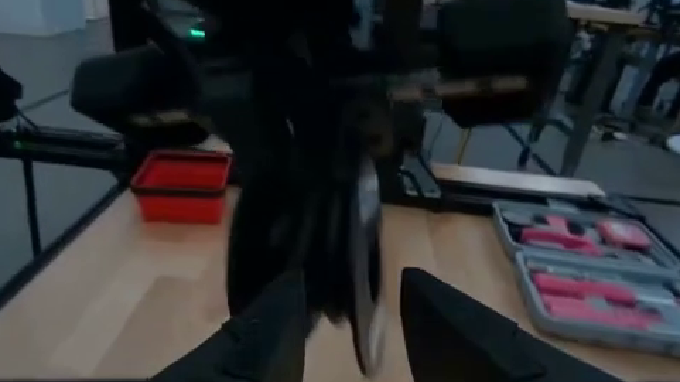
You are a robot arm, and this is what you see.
camera depth of the surface at x=314, y=340 - 411 mm.
camera depth of the surface at x=649, y=43 - 3794 mm.
camera depth of the surface at x=290, y=290 - 89 mm.
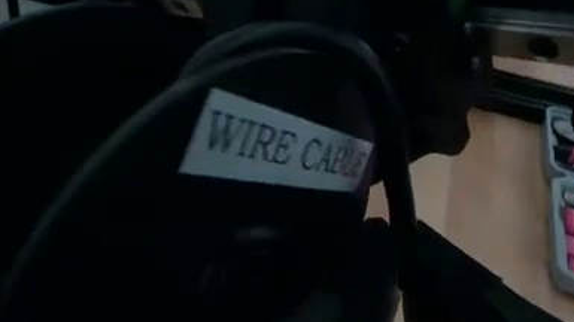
camera depth of the surface at x=458, y=204 - 409 mm.
camera depth of the surface at x=564, y=240 - 352 mm.
camera depth of the surface at x=546, y=304 - 336 mm.
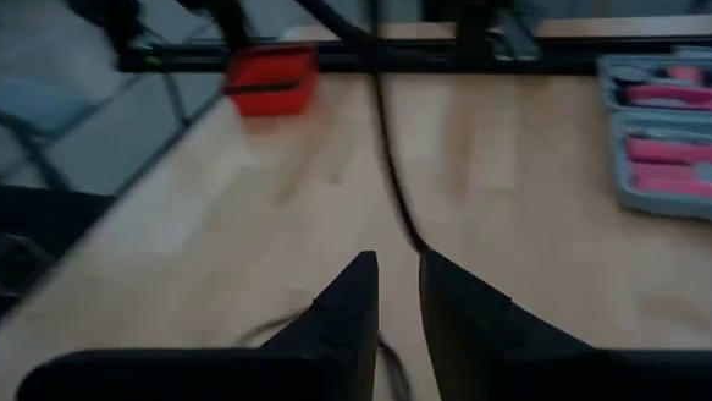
camera depth of the surface at x=413, y=272 - 324 mm.
camera depth of the surface at x=346, y=115 - 506 mm.
camera depth of the surface at x=674, y=240 - 308 mm.
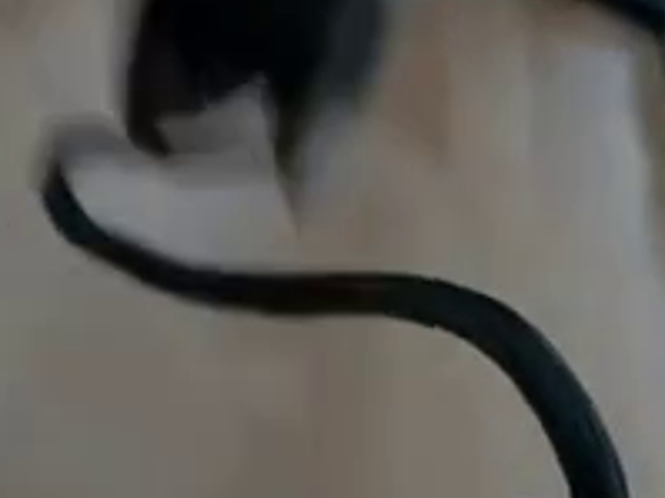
camera depth of the surface at x=626, y=225 - 496 mm.
camera depth of the surface at x=172, y=138 - 224 mm.
camera depth of the surface at x=78, y=489 - 285 mm.
